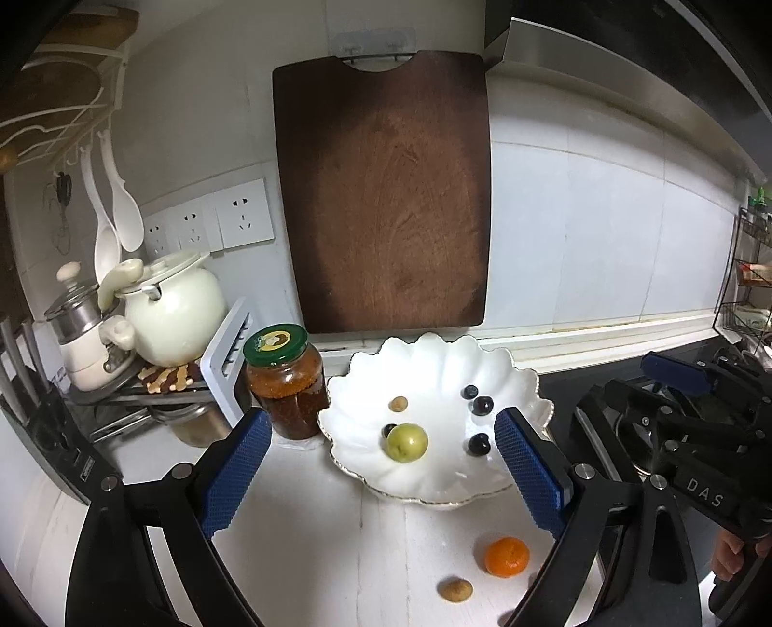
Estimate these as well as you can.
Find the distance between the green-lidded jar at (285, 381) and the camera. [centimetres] 33.0 centimetres.
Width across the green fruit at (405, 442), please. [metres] 0.055 metres.
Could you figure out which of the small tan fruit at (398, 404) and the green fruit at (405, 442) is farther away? The small tan fruit.
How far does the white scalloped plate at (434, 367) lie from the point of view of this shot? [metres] 0.462 metres.
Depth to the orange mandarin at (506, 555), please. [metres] 0.198 metres.
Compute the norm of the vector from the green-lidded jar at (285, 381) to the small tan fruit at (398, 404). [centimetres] 16.9 centimetres.
